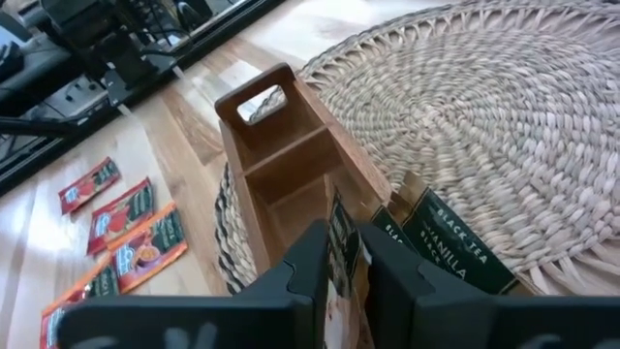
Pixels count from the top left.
Aligning the TCP with the wooden divided tray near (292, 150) requires a shift to the left.
The distance between the lens and the wooden divided tray is 206 mm.
